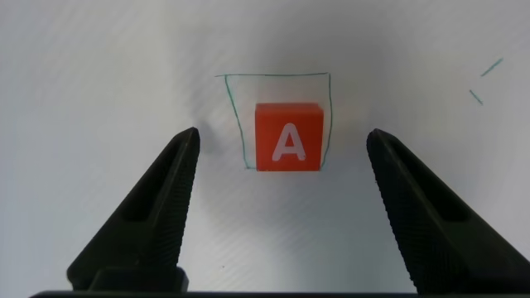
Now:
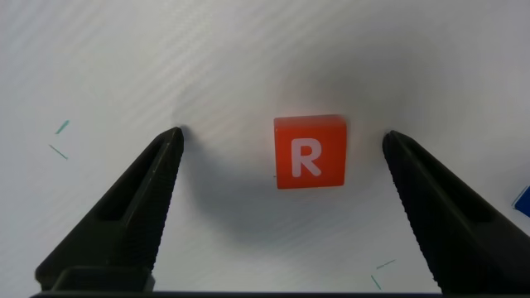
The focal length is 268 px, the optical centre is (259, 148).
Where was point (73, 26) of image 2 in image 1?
out of view
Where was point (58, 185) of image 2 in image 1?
[467, 132]
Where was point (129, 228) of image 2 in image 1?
on the gripper
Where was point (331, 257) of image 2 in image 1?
out of view
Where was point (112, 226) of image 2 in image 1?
on the gripper
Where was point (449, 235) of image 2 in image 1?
on the gripper
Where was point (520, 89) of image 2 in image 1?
out of view
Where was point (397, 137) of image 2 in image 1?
on the gripper
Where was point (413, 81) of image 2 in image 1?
out of view
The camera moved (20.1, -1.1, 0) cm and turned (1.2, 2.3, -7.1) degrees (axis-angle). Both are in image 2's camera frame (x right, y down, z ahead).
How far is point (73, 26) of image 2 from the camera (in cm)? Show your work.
In image 1: out of view, so can't triangulate
Depth by eye ≈ 10.8 cm
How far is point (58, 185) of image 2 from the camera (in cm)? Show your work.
In image 1: (467, 132)
Lens distortion: small
Without the rotation = (467, 132) rotated by (-1.2, -2.3, 7.1) degrees = (450, 162)
Disparity in x = 450 - 58 = 392 px
Pixels from centre = 450 - 259 = 191 px
Depth = (focal length * move right - pixels from centre * move ahead) / disparity = (268 * 20.1 - 191 * 0) / 392 = (5386.8 - 0) / 392 = 5386.8 / 392 = 13.7 cm
